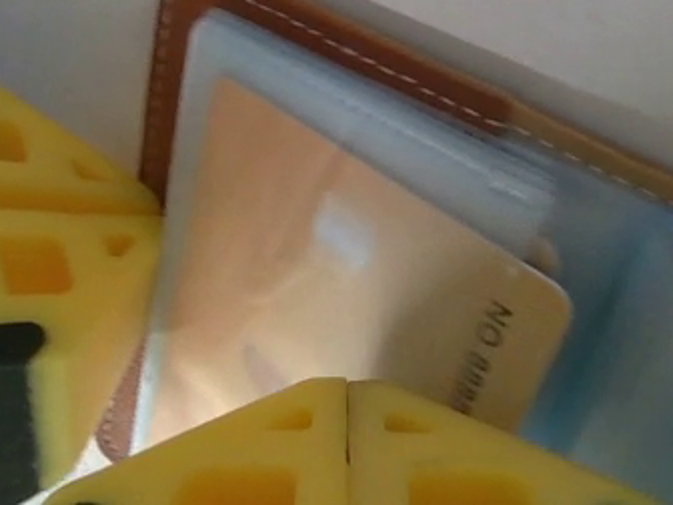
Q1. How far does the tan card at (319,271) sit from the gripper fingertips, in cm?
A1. about 2 cm

